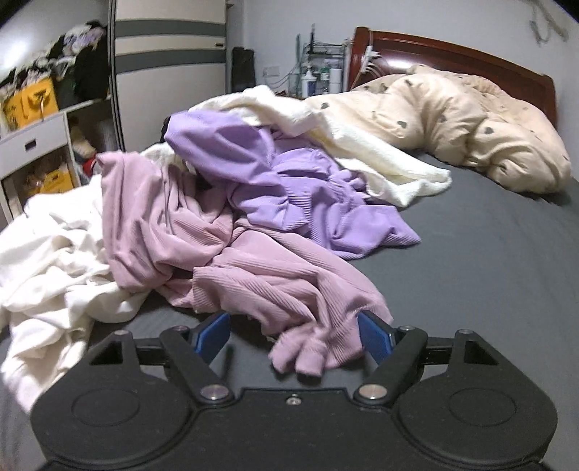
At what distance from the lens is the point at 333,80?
1.505 metres

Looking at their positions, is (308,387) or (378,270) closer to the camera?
(308,387)

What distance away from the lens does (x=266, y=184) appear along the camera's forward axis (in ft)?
0.787

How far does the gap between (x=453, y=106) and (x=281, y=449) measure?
680 mm

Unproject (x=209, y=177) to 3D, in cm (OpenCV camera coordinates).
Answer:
(-9.1, -7.6, 26.7)

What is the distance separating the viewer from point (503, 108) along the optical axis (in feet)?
2.262

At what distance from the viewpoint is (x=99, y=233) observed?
17.3cm

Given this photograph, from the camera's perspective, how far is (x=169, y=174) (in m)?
0.253

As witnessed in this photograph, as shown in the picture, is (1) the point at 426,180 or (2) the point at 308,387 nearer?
(2) the point at 308,387

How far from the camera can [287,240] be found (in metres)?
0.211

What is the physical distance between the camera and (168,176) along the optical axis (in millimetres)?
251

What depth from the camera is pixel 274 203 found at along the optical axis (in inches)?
9.23

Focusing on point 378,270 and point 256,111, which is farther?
point 256,111

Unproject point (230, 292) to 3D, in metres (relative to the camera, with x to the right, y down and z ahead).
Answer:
(-0.039, 0.026, 0.158)

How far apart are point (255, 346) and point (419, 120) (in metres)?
0.615

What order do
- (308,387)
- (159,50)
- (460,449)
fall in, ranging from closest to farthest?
1. (460,449)
2. (308,387)
3. (159,50)

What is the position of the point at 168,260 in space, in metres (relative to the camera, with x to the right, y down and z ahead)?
(-0.092, 0.008, 0.180)

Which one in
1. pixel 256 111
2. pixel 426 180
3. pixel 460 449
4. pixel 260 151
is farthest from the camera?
pixel 426 180

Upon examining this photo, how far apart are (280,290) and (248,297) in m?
0.020

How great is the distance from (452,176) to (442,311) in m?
0.401

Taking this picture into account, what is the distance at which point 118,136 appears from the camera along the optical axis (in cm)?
121.6

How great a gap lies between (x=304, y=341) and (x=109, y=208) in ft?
0.583

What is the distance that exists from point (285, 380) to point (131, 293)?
0.133 m
